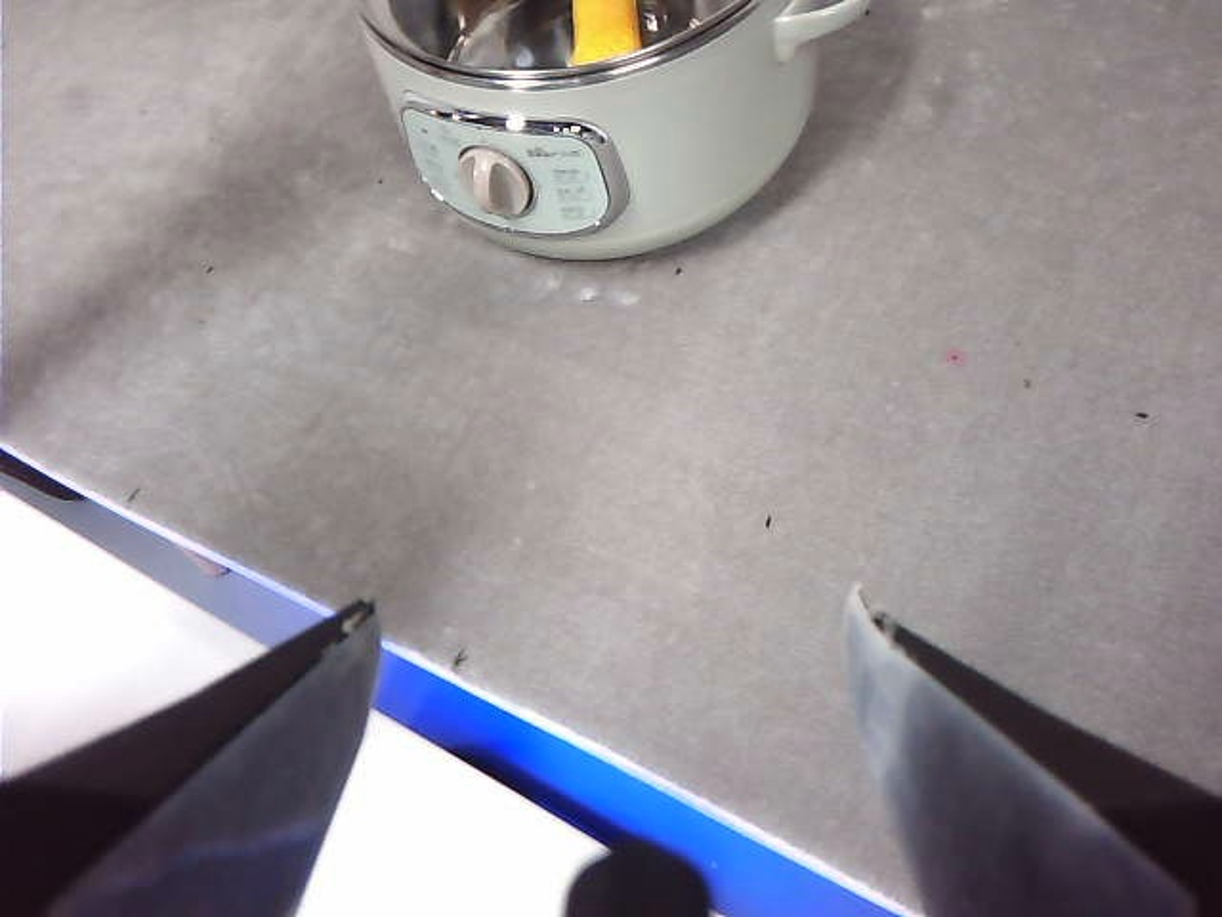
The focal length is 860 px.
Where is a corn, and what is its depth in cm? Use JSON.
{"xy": [604, 29], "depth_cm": 49.4}
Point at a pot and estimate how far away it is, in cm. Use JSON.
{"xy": [669, 170], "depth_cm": 42.7}
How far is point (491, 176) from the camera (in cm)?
41.8
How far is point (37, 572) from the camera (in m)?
0.470
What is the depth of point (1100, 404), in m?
0.417
